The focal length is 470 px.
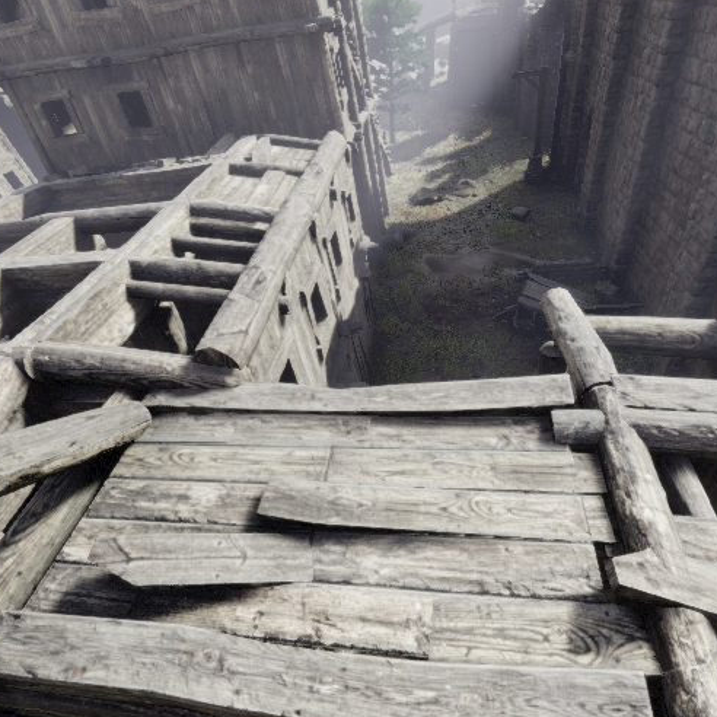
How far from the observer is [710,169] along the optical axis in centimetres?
941

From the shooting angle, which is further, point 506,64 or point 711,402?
point 506,64

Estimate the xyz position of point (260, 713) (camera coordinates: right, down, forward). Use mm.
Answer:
(-572, 2081, 2650)

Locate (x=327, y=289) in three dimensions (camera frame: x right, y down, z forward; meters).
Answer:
(-0.60, -1.34, 9.29)

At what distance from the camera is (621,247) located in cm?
1456

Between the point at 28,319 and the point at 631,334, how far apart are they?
906 centimetres

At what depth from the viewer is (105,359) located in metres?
5.17

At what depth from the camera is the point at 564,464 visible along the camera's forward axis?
3729 mm

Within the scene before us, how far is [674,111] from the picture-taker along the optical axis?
11.8m

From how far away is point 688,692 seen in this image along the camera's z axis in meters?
2.37

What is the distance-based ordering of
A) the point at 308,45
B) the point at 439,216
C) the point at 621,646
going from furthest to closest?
the point at 439,216 → the point at 308,45 → the point at 621,646

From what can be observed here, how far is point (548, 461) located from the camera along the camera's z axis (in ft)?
12.4

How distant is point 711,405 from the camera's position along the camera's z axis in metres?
3.82

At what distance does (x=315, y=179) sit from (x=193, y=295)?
4015mm

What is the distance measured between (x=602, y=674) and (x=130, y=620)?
3.11 meters

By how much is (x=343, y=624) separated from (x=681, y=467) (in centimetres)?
294

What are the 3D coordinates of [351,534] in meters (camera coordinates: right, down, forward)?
(-0.04, 1.37, 3.56)

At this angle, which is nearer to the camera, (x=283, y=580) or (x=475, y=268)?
(x=283, y=580)

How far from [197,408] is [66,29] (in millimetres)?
13702

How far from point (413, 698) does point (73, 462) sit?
322 cm

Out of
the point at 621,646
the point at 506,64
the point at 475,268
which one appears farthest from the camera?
the point at 506,64

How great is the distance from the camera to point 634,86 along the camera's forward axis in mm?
14432
